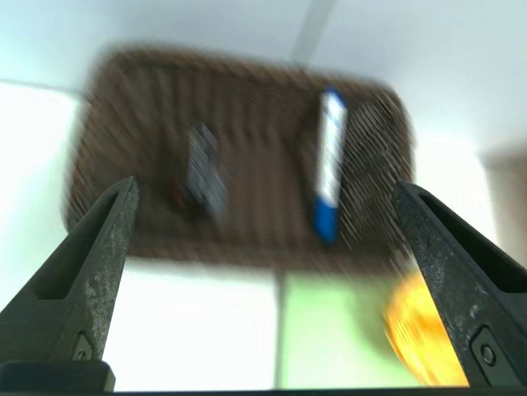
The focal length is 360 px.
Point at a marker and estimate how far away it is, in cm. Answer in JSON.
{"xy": [330, 160], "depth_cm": 36.3}
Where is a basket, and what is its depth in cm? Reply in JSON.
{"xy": [383, 138], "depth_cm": 35.2}
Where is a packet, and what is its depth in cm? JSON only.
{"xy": [205, 173], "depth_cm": 39.7}
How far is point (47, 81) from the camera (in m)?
0.411
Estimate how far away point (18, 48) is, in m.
0.364
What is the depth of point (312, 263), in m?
0.289
